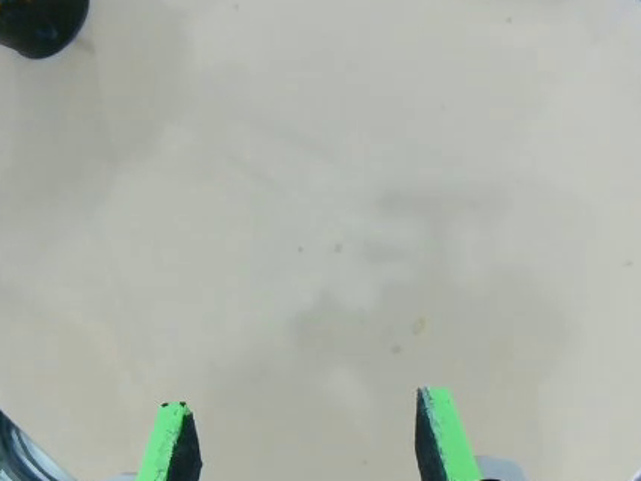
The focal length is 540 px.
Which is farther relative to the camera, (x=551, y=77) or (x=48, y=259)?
(x=48, y=259)

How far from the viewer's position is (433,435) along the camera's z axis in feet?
0.378

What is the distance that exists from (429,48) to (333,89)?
0.075 metres

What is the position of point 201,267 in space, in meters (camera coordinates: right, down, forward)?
(-0.086, 0.019, 0.384)

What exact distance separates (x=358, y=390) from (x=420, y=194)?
0.145 metres

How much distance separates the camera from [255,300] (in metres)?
0.381

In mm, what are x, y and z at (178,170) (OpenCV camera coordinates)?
(-102, -52, 384)

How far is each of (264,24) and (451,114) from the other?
0.488 ft

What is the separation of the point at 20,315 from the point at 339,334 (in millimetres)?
263

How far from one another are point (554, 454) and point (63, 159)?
445mm

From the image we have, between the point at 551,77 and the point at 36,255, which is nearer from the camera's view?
the point at 551,77

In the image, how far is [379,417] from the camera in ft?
1.233

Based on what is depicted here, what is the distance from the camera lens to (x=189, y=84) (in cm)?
38.2

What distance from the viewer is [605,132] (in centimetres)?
35.6

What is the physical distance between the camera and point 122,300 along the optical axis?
39.0 centimetres

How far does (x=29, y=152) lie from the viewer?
39.4cm

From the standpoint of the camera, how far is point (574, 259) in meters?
0.361

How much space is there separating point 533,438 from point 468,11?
1.042 ft

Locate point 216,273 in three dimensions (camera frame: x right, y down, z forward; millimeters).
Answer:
(-74, 23, 383)

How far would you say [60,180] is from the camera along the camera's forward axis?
39.2cm
